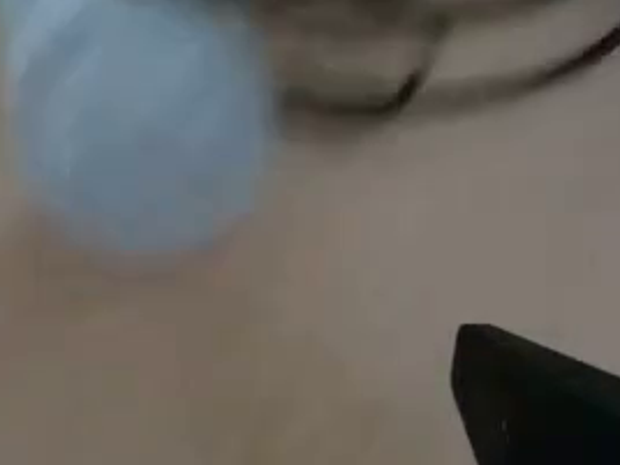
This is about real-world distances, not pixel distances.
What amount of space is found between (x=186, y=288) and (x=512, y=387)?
12.1cm

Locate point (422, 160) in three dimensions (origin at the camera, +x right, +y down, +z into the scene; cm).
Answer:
(2.9, -2.0, 21.9)

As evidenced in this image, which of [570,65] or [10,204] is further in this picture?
[570,65]

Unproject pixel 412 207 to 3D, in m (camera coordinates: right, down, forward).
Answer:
(0.027, -0.007, 0.217)

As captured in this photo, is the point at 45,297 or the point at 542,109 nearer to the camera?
the point at 45,297

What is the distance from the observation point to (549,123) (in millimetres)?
225

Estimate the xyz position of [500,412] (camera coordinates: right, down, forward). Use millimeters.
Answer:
(23, 23, 101)

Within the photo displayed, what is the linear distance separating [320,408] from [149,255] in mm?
62

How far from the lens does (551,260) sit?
0.221 metres

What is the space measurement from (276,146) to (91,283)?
0.064 meters

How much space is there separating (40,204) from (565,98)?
14.8 centimetres

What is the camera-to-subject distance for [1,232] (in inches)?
7.72

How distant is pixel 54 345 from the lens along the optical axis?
0.647 ft

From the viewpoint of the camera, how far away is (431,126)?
220 millimetres

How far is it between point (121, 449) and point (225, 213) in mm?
71

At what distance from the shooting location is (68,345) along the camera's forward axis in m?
0.198

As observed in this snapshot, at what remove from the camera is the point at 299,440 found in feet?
0.675

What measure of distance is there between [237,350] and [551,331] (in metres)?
0.084

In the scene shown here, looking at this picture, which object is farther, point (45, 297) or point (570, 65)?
point (570, 65)

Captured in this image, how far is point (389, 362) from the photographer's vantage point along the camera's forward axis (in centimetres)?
21.2

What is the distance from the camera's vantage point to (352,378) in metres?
0.210
